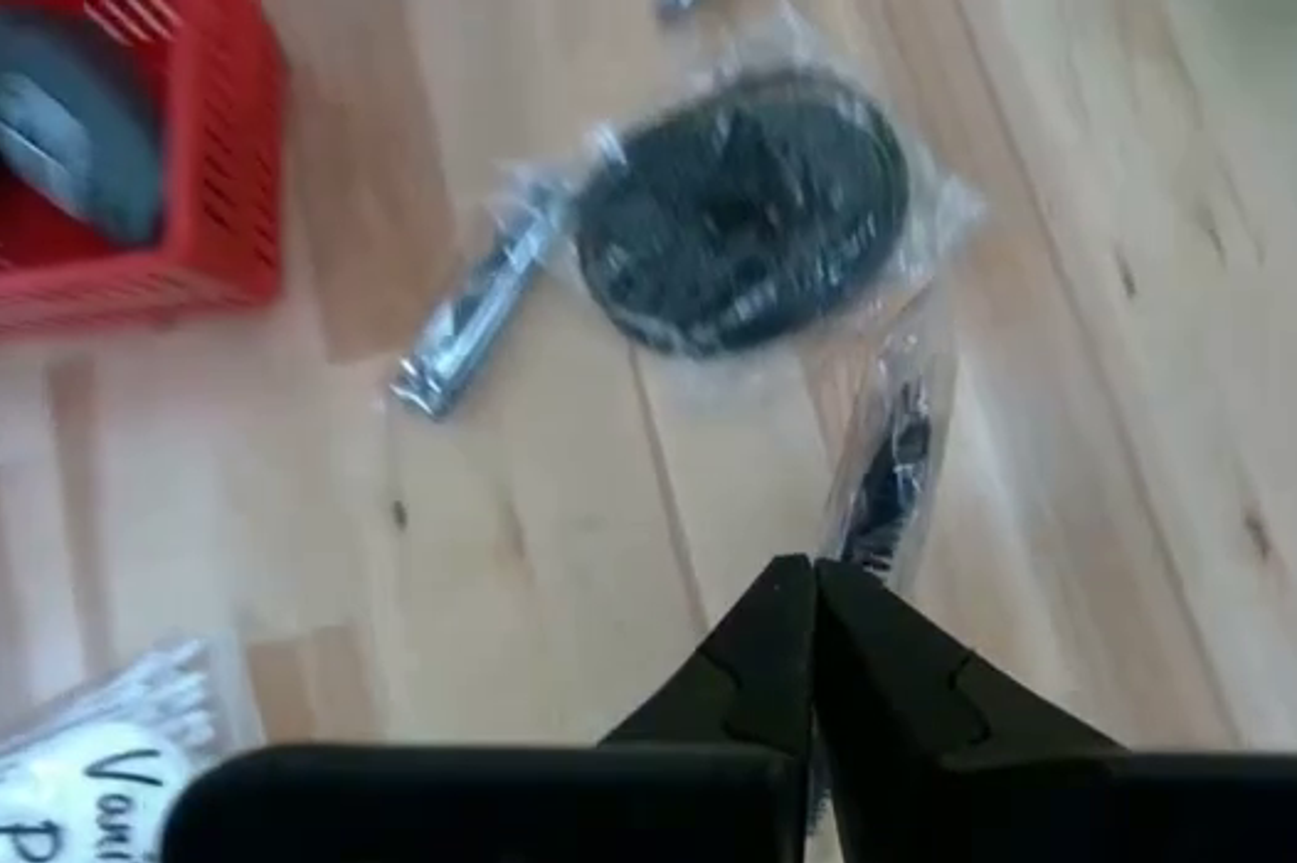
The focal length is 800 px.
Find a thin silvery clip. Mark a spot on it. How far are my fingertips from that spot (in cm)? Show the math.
Where the fingertips would meet: at (812, 584), depth ≈ 10.9 cm
Thin silvery clip: at (469, 319), depth ≈ 22.6 cm
Forward = object depth - fingertip depth = 22.6 - 10.9 = 11.7 cm
Right of the fingertips ≈ -8.5 cm
Down from the fingertips ≈ -5.5 cm
Total distance = sqrt(forward^2 + right^2 + down^2) = sqrt(11.7^2 + (-8.5)^2 + (-5.5)^2) = 15.5 cm
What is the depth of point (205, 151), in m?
0.20
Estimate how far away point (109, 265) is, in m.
0.18
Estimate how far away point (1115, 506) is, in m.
0.21
